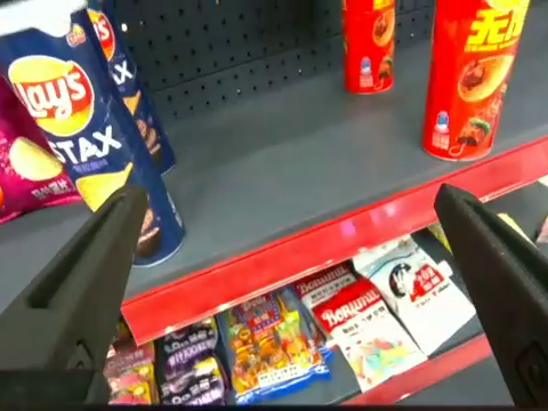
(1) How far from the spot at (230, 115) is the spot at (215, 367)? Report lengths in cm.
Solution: 44.0 cm
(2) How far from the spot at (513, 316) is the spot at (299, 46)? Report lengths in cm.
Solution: 53.6 cm
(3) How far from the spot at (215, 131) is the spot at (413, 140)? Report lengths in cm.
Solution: 25.1 cm
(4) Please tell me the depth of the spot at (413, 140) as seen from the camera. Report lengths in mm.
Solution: 393 mm
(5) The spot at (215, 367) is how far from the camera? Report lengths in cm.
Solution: 65.5 cm
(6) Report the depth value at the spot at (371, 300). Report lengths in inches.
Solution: 26.4 in
